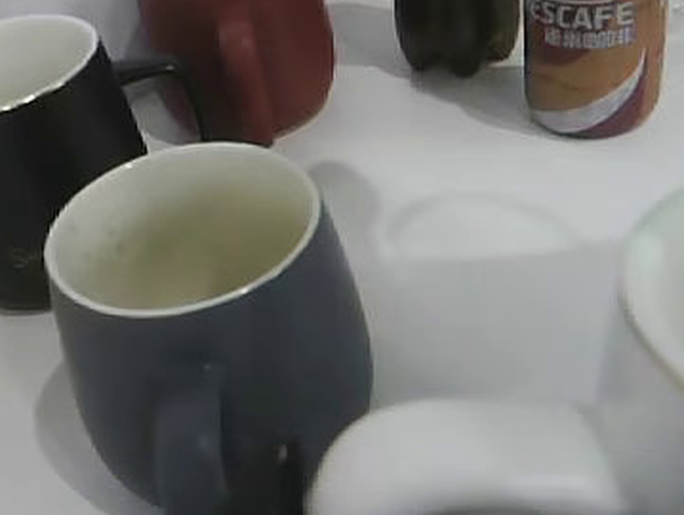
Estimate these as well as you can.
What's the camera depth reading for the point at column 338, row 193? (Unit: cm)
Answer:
40.1cm.
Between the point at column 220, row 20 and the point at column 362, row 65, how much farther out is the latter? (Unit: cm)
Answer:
8.7cm.
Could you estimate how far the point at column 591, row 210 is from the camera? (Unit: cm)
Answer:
36.8cm.
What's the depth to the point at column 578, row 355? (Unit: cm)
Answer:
31.0cm.
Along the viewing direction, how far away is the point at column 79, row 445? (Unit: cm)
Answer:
30.7cm.
